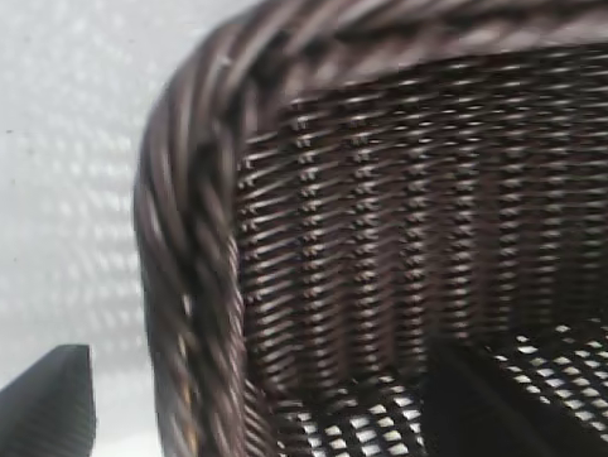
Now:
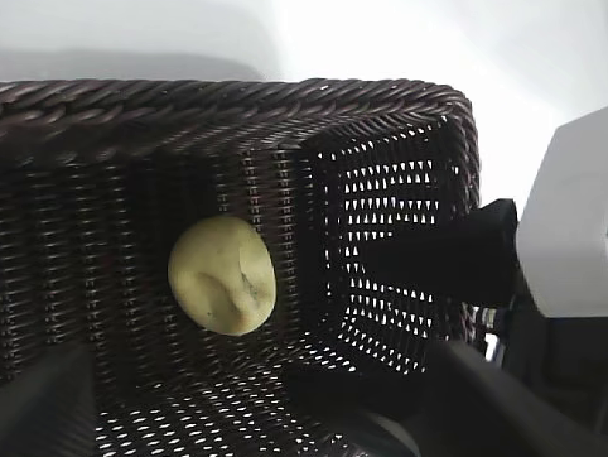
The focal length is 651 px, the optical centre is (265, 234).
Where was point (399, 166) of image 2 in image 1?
out of view
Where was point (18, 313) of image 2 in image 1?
[326, 267]
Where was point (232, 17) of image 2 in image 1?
out of view
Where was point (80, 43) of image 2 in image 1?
out of view
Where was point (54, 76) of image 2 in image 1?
out of view
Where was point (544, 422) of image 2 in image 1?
on the gripper
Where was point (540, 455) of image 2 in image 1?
on the gripper
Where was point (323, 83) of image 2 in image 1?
out of view
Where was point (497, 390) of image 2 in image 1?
on the gripper
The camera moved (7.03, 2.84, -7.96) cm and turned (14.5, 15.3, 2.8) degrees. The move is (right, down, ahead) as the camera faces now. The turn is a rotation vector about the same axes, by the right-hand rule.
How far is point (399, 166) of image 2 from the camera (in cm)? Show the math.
Same point in image 1: out of view, so can't triangulate
Estimated depth ≈ 31.4 cm
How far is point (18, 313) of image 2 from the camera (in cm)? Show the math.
Same point in image 1: (326, 267)
Lens distortion: small
With the camera's turn undone = (326, 267) rotated by (-14.5, -15.3, -2.8) degrees = (155, 441)
Shift in x = 155 - 18 = 137 px
Pixels from centre = 155 - 265 = -110 px
Depth = (focal length × move right - pixels from centre × move ahead) / shift = (651 × 7.03 - (-110) × (-7.96)) / 137 = (4576.53 - 875.6) / 137 = 3700.93 / 137 = 27.0 cm
